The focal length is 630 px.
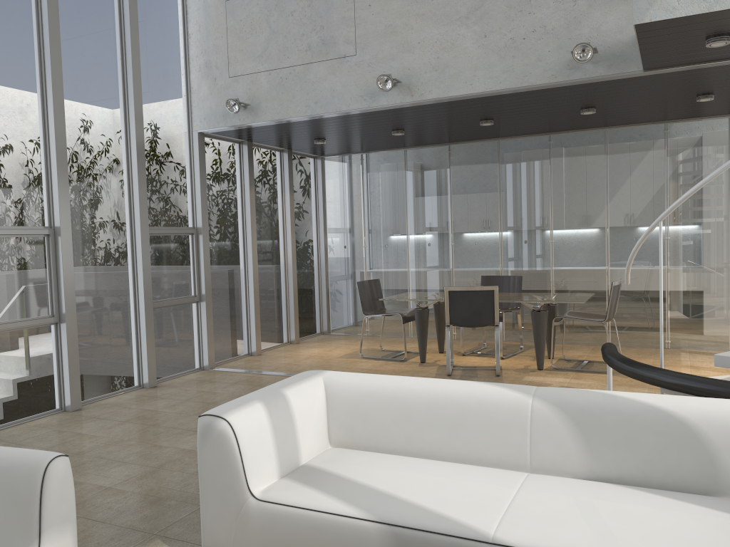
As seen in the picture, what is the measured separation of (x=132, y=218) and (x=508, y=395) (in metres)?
4.66

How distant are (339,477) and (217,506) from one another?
53cm

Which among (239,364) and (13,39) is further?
(239,364)

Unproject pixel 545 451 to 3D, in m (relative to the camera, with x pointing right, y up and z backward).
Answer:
(0.79, -0.78, -2.76)

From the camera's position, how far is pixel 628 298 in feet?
25.5

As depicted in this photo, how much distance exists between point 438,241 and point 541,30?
12.5 feet

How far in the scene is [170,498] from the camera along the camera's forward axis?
11.7ft

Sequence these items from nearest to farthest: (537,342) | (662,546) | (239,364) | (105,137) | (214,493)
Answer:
(662,546) < (214,493) < (105,137) < (537,342) < (239,364)

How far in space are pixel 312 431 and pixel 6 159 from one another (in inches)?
148

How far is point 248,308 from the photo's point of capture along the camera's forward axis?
7.99m

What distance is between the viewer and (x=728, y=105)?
6601 millimetres

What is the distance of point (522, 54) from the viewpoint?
5438mm

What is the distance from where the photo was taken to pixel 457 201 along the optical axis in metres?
8.60

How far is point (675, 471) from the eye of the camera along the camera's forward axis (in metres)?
2.53

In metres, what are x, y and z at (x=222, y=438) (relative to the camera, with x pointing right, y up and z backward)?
(-0.60, -0.70, -2.66)

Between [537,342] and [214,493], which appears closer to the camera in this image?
[214,493]

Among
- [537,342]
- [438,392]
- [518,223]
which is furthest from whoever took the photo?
[518,223]

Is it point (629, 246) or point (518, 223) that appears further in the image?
point (518, 223)

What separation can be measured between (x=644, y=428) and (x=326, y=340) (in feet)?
21.8

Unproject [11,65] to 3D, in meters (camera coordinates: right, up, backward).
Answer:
(-2.90, 1.71, -5.19)

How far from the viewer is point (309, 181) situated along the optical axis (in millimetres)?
9395

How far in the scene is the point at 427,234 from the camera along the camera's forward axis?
29.0 ft

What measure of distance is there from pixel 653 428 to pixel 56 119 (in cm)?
516
